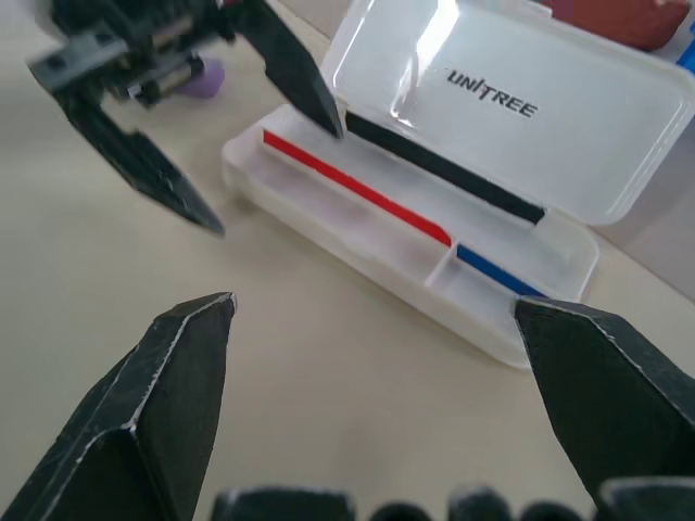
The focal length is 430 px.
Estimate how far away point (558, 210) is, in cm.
23.1
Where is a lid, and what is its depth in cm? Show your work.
Pixel: (513, 105)
Endpoints: (343, 21), (663, 159)
Size in the image = sqrt((663 - 343)^2 + (159 - 21)^2) = 348 px
Physical size ≈ 19.5 cm
Distance from the camera = focal length * physical size / size in the image = 430 * 19.5 / 348 = 24.1 cm
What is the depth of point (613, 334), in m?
0.070
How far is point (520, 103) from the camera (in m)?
0.236
